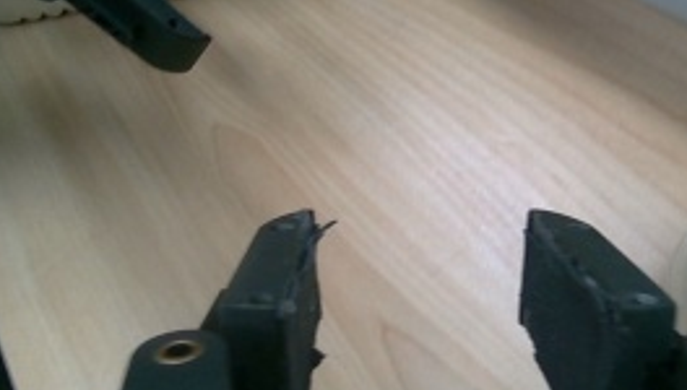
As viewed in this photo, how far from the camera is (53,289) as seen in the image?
0.811 feet

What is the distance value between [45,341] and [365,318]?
13.6 cm

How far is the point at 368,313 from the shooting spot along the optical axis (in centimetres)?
19.6

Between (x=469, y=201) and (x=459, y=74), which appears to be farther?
(x=459, y=74)

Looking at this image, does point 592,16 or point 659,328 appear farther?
point 592,16

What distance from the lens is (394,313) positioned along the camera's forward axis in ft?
0.632

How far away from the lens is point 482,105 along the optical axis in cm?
22.4

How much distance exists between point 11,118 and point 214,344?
300mm

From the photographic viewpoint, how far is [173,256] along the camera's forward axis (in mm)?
235

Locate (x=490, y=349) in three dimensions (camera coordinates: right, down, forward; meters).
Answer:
(0.047, 0.050, 0.176)

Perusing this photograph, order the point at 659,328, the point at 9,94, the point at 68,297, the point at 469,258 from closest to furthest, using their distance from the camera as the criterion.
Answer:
the point at 659,328
the point at 469,258
the point at 68,297
the point at 9,94

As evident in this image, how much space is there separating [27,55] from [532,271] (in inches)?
13.31

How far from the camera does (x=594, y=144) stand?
0.200 metres

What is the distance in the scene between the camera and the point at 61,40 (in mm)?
339

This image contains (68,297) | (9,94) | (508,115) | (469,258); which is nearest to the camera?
(469,258)

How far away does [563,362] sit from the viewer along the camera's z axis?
3.33 inches

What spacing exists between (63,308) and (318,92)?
0.142m

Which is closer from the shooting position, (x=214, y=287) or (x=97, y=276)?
(x=214, y=287)

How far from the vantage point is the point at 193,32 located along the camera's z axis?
181 millimetres

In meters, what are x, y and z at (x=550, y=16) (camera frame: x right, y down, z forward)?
(0.087, -0.074, 0.235)

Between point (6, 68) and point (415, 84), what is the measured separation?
0.813 ft

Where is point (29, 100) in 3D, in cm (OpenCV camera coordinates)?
(-17.0, -5.1, 31.9)

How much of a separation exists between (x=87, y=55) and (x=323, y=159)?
0.559 feet
